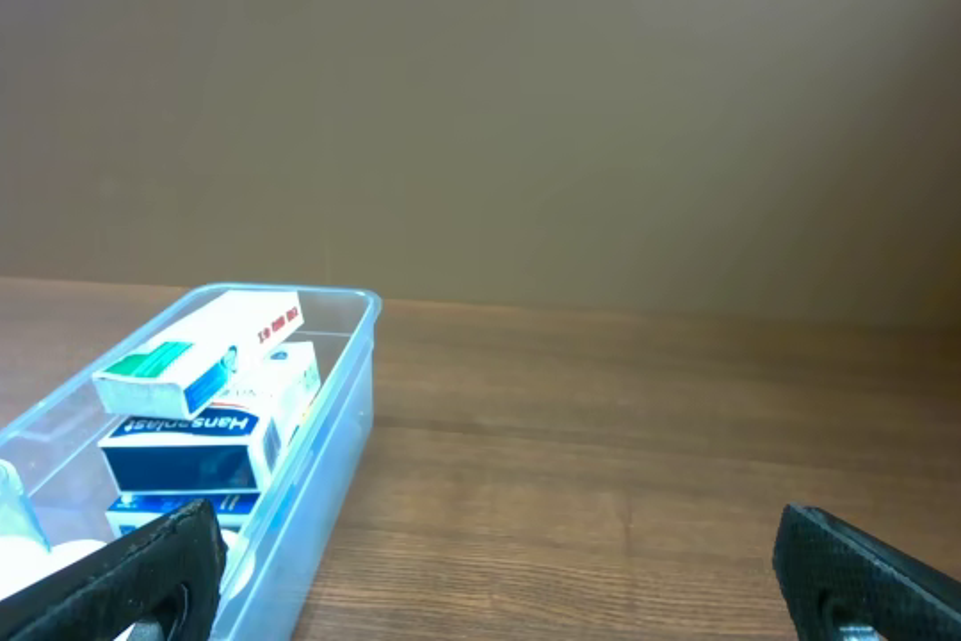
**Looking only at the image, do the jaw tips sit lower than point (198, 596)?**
no

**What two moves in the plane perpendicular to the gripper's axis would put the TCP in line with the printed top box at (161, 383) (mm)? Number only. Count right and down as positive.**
-175, 75

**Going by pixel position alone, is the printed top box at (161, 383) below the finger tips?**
no

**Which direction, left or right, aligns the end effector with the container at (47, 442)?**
left

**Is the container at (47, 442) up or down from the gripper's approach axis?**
down

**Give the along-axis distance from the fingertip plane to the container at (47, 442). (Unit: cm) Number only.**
14.9

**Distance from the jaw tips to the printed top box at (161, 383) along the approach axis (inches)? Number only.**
6.7

